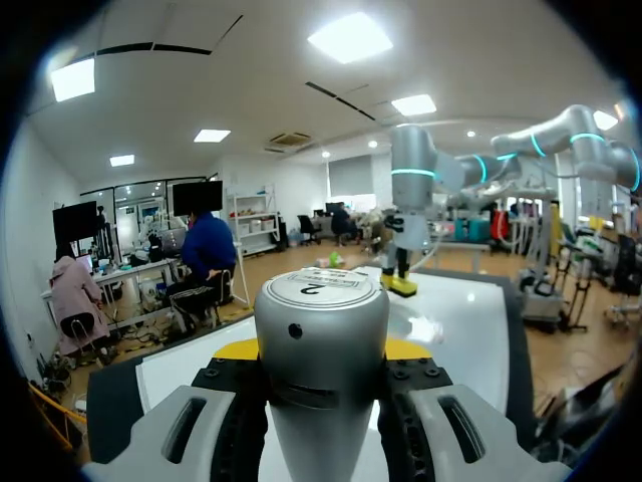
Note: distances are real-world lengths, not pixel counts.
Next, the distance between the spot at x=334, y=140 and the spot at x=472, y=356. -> Just about 4.87 meters.
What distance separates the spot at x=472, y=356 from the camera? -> 0.29 meters from the camera.
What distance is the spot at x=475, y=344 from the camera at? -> 0.32 meters or so.
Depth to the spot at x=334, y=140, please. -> Maybe 4.36 meters.
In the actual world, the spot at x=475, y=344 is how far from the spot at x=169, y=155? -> About 5.39 meters, straight-line.
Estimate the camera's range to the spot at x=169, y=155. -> The camera is 3.41 meters from the spot at x=169, y=155.
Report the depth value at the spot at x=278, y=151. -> It's 4.87 meters away.
